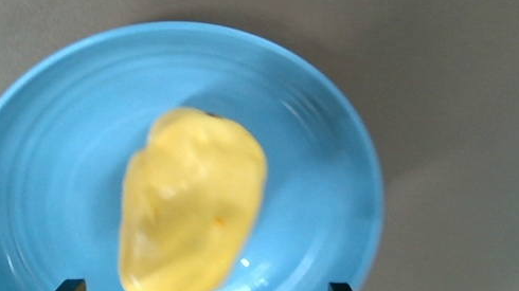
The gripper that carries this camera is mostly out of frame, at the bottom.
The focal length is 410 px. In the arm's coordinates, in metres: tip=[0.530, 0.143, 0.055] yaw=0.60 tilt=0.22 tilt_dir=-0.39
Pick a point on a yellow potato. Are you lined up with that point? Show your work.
Yellow potato: pixel (194, 210)
Going straight down, the gripper lands at: (209, 278)
Offset right in the picture ~ -0.005 m
Offset up in the picture ~ 0.032 m
Picture right, in the arm's axes = (cos(yaw), sin(yaw)) = (cos(0.60), sin(0.60)) = (0.825, 0.565)
Picture up, in the arm's axes = (-sin(yaw), cos(yaw)) = (-0.565, 0.825)
Move = offset right * picture right + offset up * picture up = -0.005 * (0.825, 0.565) + 0.032 * (-0.565, 0.825) = (-0.022, 0.024) m
Goal = tip + move = (0.530, 0.143) + (-0.022, 0.024) = (0.508, 0.167) m
Length of the move = sqrt((-0.022)**2 + 0.024**2) = 0.033 m
Lined up (within 0.02 m)? 0.033 >= 0.02, so no
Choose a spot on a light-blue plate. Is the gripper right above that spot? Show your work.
Light-blue plate: pixel (33, 170)
Going straight down, the gripper lands at: (209, 278)
Offset right in the picture ~ -0.079 m
Offset up in the picture ~ 0.036 m
Picture right, in the arm's axes = (cos(yaw), sin(yaw)) = (cos(0.60), sin(0.60)) = (0.825, 0.565)
Picture up, in the arm's axes = (-sin(yaw), cos(yaw)) = (-0.565, 0.825)
Move = offset right * picture right + offset up * picture up = -0.079 * (0.825, 0.565) + 0.036 * (-0.565, 0.825) = (-0.086, -0.015) m
Goal = tip + move = (0.530, 0.143) + (-0.086, -0.015) = (0.444, 0.128) m
Length of the move = sqrt((-0.086)**2 + (-0.015)**2) = 0.087 m
Lined up (within 0.02 m)? 0.087 >= 0.02, so no
